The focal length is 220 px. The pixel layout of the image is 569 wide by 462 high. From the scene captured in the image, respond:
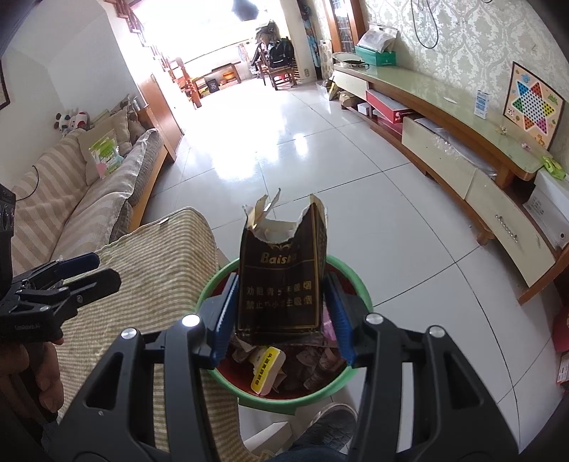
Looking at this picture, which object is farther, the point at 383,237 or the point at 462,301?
the point at 383,237

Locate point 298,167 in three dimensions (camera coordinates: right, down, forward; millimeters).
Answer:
(85, -310, 1202)

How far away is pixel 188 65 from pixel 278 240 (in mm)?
4625

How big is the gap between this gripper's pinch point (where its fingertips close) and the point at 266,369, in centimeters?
19.8

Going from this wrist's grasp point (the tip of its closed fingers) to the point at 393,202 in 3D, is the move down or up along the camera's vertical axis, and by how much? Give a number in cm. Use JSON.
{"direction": "up", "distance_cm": 12.7}

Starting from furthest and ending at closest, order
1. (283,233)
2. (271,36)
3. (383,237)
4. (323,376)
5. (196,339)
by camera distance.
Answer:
1. (271,36)
2. (383,237)
3. (323,376)
4. (283,233)
5. (196,339)

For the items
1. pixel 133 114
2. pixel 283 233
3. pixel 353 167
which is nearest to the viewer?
pixel 283 233

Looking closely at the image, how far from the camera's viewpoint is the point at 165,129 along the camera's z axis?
1718mm

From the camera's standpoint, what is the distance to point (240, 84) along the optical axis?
344.1 centimetres

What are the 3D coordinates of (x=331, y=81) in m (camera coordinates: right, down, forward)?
(0.476, -1.380, 1.788)

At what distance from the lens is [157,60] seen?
174.2 centimetres

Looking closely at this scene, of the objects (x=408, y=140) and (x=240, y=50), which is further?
(x=240, y=50)

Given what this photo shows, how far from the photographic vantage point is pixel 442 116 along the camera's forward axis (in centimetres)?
61.9

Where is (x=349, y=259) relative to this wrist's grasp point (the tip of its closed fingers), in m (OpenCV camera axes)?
(0.241, 0.097, 0.635)

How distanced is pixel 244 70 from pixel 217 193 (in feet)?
12.052

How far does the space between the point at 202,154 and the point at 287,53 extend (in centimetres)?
177.1

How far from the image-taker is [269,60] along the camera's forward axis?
2207mm

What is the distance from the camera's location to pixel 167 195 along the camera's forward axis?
1.389m

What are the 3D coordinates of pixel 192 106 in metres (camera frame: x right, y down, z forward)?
(-1.446, -1.857, 2.938)

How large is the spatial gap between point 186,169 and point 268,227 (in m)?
1.683

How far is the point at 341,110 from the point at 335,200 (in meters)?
1.091

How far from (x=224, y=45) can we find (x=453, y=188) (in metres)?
4.412

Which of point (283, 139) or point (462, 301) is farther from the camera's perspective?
point (283, 139)

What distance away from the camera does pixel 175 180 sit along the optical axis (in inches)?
59.29

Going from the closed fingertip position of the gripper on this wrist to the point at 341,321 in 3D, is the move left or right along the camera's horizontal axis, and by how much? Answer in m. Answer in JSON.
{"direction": "right", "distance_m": 0.023}

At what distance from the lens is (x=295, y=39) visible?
79.02 inches

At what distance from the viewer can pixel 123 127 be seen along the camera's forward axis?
1159 millimetres
